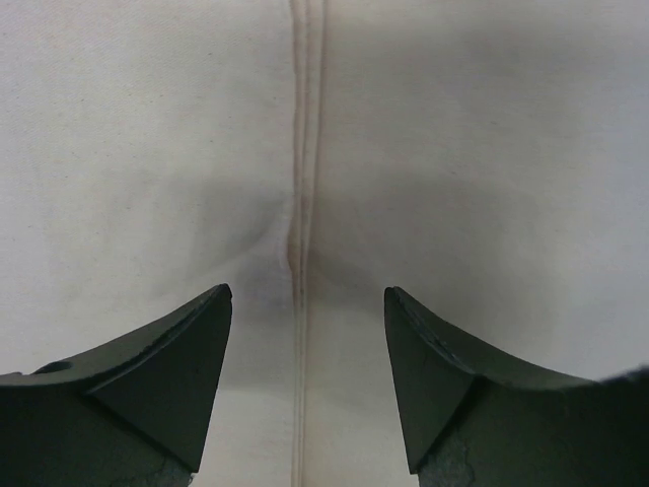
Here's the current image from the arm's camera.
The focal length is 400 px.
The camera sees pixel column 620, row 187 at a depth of 0.166 m.
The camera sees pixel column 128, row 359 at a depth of 0.079 m.
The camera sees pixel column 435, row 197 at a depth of 0.162 m.
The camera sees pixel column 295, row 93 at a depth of 0.144 m.
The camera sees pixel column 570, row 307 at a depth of 0.188 m.
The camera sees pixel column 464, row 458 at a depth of 0.067 m.
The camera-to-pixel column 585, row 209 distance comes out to 0.169 m.
